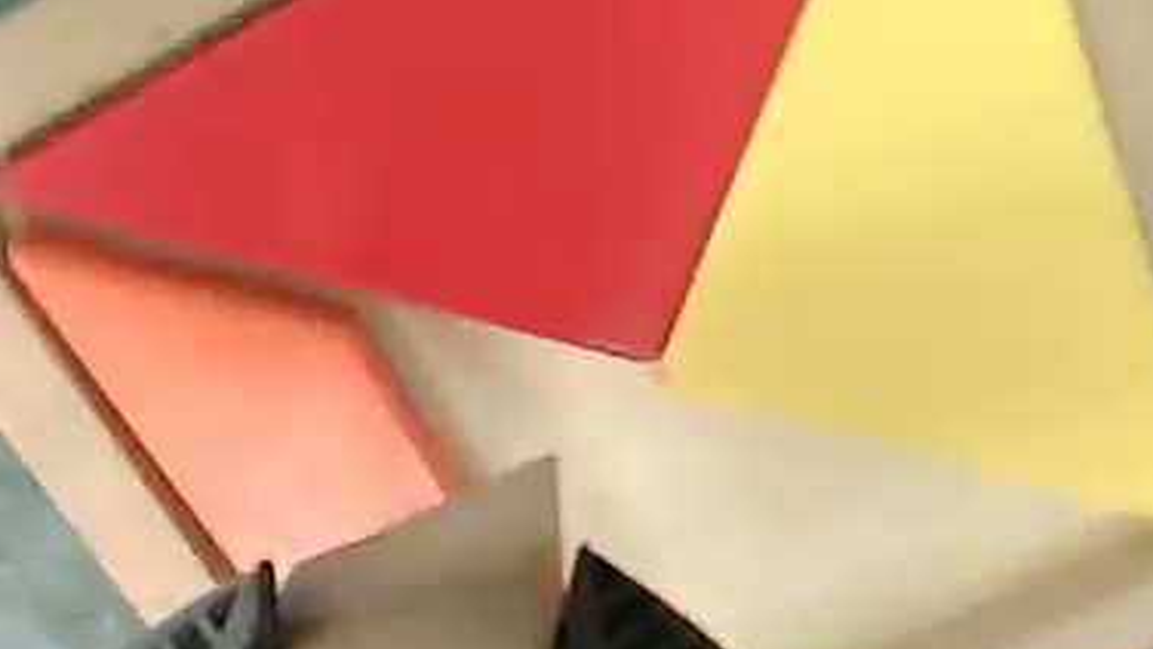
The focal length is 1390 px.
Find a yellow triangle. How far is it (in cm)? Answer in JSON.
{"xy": [927, 281], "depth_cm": 14.6}
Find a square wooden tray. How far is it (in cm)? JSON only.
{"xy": [920, 604], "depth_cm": 16.9}
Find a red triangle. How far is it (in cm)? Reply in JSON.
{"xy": [490, 121], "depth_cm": 13.6}
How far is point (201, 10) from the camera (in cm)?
13.2
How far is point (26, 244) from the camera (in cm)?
14.2
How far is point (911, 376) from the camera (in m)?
0.150
